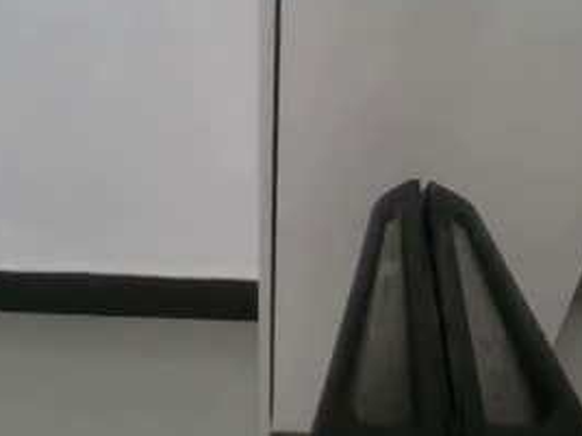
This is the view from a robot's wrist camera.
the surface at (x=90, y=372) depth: 93.2 cm
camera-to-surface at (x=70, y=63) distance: 78.3 cm
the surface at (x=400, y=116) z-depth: 46.4 cm
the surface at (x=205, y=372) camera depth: 93.1 cm
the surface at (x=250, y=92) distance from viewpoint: 79.0 cm
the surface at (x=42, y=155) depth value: 85.4 cm
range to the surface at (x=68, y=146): 84.6 cm
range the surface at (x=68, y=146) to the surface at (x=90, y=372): 29.2 cm
